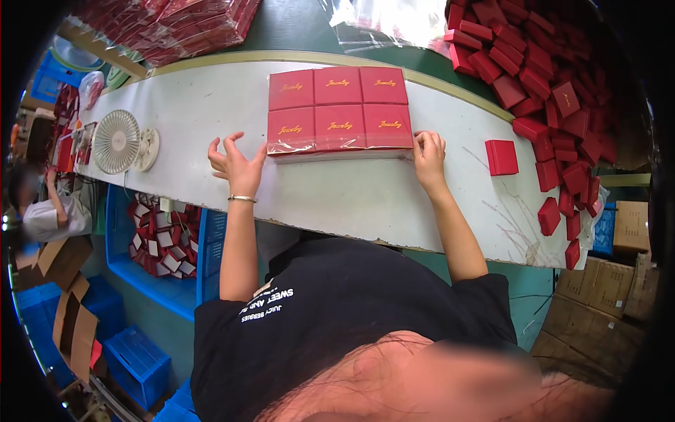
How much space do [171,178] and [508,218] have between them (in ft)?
3.039

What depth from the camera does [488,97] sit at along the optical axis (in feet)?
1.430

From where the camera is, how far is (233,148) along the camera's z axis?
0.365 m

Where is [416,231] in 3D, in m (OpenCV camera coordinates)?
(0.180, 0.037, 0.459)

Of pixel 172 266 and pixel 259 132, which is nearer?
pixel 259 132

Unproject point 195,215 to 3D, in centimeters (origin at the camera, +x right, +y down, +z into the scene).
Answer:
(-71.9, 0.4, 94.6)

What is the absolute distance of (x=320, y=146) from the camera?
1.237 ft

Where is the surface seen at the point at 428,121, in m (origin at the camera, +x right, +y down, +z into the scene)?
(0.218, -0.219, 0.444)

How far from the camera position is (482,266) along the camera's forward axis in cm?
36.1

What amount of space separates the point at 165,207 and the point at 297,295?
0.516 metres

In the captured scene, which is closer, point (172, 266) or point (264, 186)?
point (264, 186)

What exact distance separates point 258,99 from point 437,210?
465mm

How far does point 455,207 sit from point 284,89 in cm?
40.4

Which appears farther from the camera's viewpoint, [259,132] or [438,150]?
[259,132]

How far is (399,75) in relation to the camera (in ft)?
1.212

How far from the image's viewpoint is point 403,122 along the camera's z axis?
0.372 m

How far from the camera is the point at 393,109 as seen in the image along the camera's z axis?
37.2 centimetres

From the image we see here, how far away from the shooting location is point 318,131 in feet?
1.228

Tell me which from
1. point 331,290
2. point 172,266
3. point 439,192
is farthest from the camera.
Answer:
point 172,266

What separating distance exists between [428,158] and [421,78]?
0.255m

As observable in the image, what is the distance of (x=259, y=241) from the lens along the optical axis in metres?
0.639

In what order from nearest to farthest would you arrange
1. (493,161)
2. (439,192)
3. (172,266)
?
(439,192), (493,161), (172,266)

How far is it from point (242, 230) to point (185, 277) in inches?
39.94
